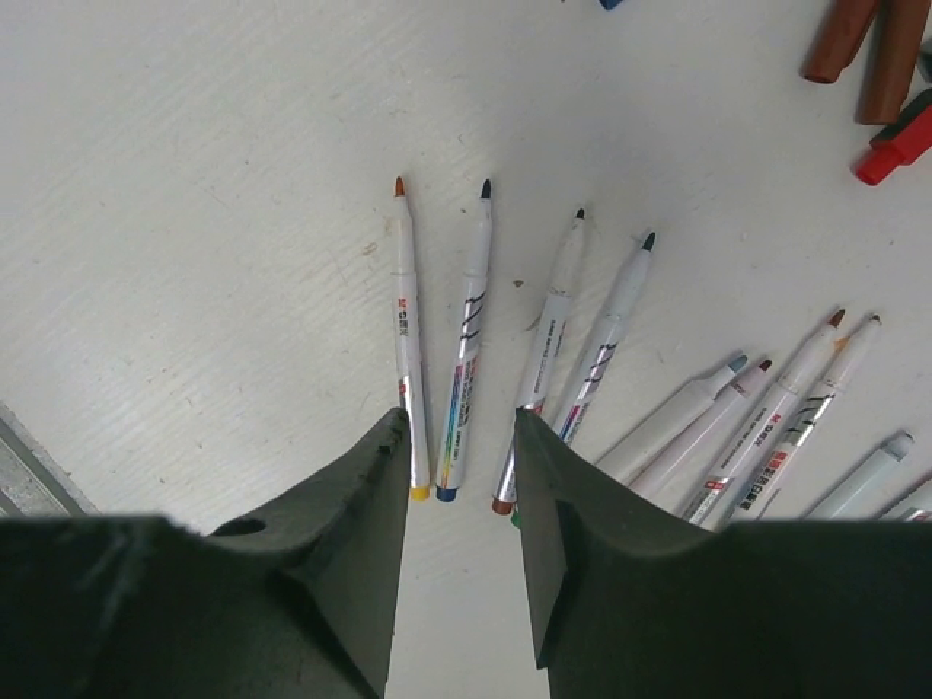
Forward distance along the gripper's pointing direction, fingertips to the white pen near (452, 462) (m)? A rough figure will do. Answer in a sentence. Projected onto the approach axis, the distance from the fingertips to the white pen near (452, 462) comes to 0.04 meters.
